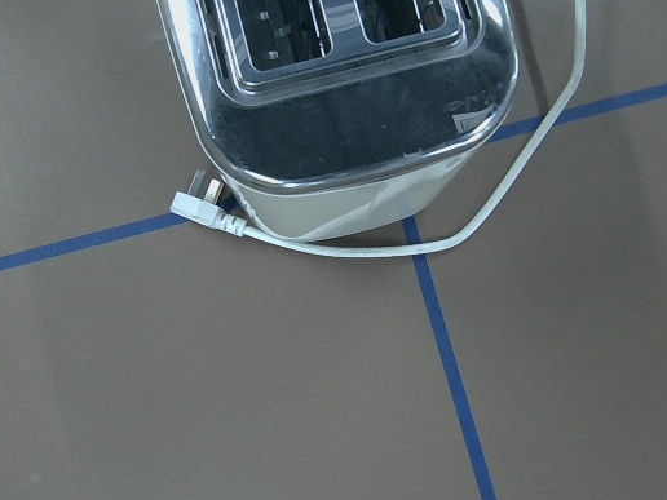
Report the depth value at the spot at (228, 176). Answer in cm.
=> I'd estimate 27.2 cm.
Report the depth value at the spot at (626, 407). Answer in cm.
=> I'd estimate 43.1 cm.
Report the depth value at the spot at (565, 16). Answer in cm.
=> I'd estimate 46.8 cm.
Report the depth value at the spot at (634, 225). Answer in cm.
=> I'd estimate 44.8 cm.
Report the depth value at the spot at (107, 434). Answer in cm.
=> I'd estimate 42.1 cm.
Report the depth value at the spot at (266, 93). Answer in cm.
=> I'd estimate 26.5 cm.
